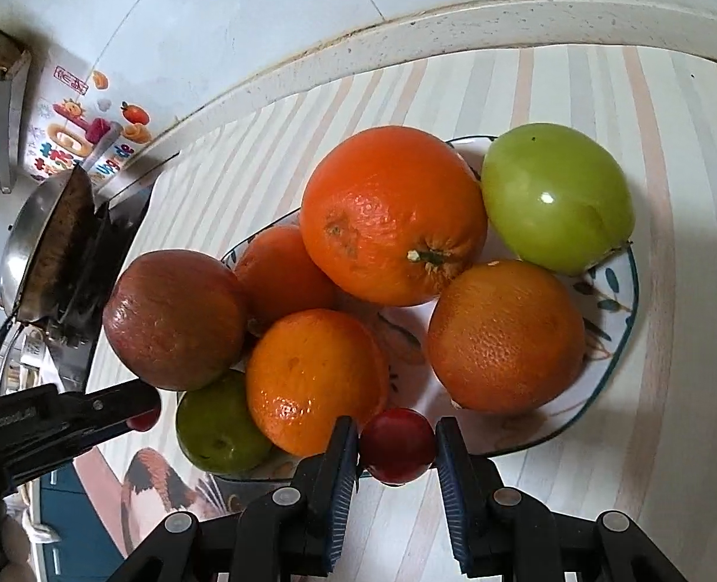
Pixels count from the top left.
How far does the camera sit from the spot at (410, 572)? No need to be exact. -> 13 centimetres
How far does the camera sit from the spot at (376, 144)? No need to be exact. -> 13 centimetres
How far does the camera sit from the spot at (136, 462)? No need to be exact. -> 29 centimetres
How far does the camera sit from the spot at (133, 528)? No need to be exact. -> 26 centimetres
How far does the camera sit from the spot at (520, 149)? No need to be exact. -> 11 centimetres
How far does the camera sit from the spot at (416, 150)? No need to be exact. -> 13 centimetres
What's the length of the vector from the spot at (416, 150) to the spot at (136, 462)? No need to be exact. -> 37 centimetres
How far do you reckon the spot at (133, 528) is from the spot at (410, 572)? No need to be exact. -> 31 centimetres
